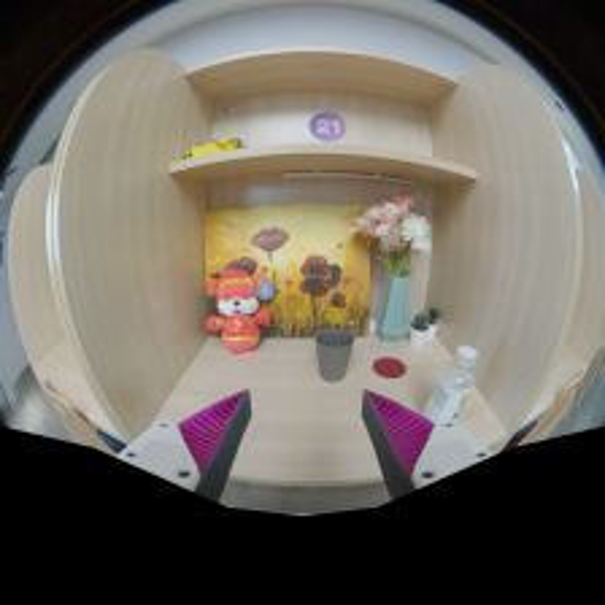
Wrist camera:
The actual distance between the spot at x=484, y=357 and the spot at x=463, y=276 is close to 23.3 centimeters.
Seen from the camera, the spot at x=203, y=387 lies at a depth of 50.4 centimeters.
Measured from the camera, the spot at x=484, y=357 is 43.1 centimeters away.
